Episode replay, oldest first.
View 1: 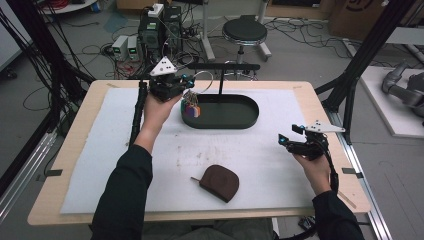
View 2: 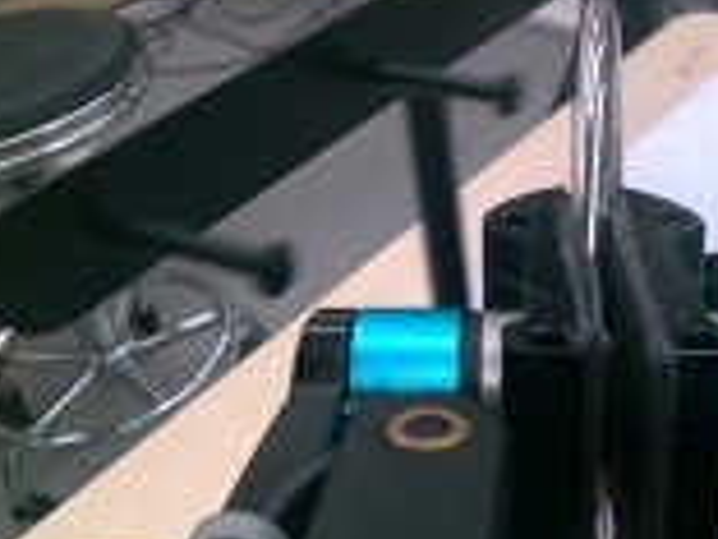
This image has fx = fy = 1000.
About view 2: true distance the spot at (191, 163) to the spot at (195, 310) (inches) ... 48.8
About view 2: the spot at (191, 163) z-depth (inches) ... 7.4
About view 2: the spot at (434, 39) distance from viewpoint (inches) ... 9.0
